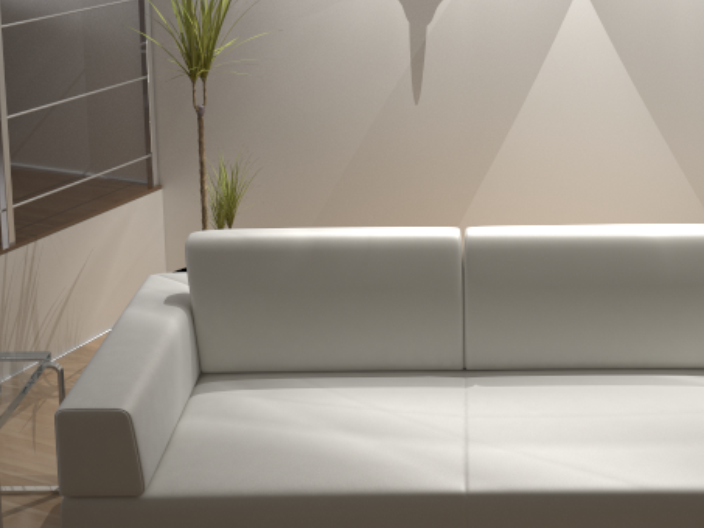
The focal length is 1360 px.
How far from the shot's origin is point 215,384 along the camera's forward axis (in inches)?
143

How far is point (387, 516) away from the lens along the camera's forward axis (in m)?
3.10

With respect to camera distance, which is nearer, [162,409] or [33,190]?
[162,409]

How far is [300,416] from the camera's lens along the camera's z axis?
341cm

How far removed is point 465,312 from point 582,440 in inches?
20.6

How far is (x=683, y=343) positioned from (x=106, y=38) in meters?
2.62

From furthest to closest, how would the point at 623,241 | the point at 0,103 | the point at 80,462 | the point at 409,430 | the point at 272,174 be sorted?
the point at 272,174
the point at 0,103
the point at 623,241
the point at 409,430
the point at 80,462

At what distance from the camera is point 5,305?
15.1 ft

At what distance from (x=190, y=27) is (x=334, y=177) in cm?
90

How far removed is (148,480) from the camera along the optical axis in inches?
124

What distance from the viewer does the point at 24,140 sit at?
551 cm

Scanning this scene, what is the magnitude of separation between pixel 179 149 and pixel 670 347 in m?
2.25

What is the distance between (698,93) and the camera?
4088mm

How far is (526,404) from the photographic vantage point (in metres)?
3.41

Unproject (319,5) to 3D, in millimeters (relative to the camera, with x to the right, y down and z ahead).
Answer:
(-117, -888, 4657)

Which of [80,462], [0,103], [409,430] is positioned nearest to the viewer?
[80,462]

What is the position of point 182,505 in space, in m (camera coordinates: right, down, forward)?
(-0.36, 0.51, 3.13)

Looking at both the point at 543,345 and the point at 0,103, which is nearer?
the point at 543,345

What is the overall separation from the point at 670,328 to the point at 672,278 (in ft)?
0.42

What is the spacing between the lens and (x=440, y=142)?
4.58 meters

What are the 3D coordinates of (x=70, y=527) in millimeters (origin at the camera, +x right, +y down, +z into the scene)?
(-606, 557, 3165)

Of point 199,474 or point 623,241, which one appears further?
point 623,241

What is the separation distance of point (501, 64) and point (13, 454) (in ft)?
6.19
